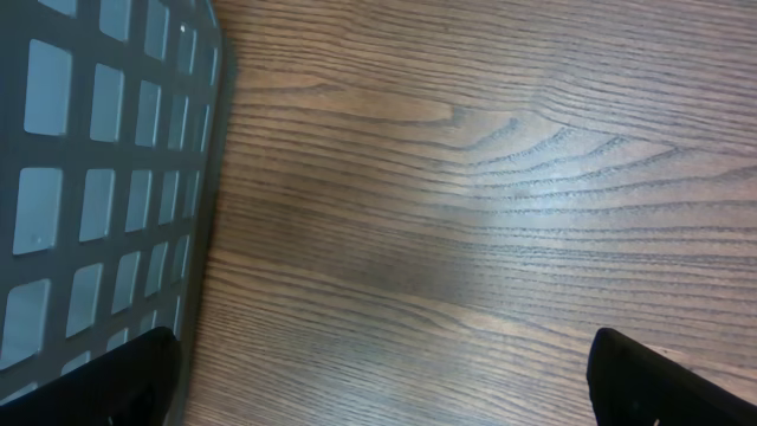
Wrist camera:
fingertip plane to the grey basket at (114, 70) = 7.6 cm.
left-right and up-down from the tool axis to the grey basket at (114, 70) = Left by 9.6 cm; up by 5.8 cm.
